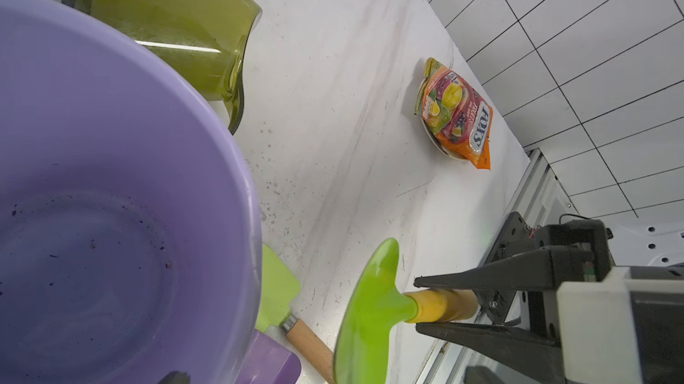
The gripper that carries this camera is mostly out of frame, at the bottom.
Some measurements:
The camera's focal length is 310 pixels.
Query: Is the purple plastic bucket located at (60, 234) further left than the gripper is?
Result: Yes
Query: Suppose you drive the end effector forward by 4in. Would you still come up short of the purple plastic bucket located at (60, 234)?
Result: Yes
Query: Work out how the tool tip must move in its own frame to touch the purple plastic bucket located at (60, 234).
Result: Left 8.1in, down 1.7in and forward 5.9in
